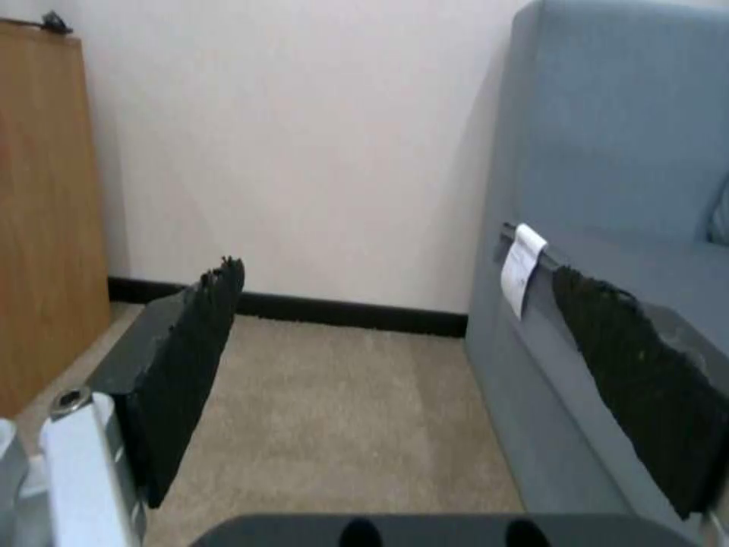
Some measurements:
<question>Which of these two is further from the camera: the point at column 698, row 409, the point at column 526, row 261?</question>
<answer>point at column 526, row 261</answer>
<question>Tell me the distance from the viewpoint to the point at column 299, row 235. (in centimetres)</question>
<answer>87.7</answer>
<question>Is the point at column 433, row 493 or is the point at column 285, row 411 the farther one from the camera?</question>
<answer>point at column 285, row 411</answer>
<question>How distant is the point at column 526, row 261 from the point at column 354, row 465? (in centimetres)</question>
<answer>35.8</answer>
<question>depth of the point at column 354, row 465
(in centimetres)</question>
<answer>60.0</answer>
<question>How far do you reckon the point at column 575, row 483 is from the point at column 698, row 409? (in centimetres)</question>
<answer>41.9</answer>
<question>Estimate depth: the point at column 575, row 483. (in centimetres)</question>
<answer>41.9</answer>
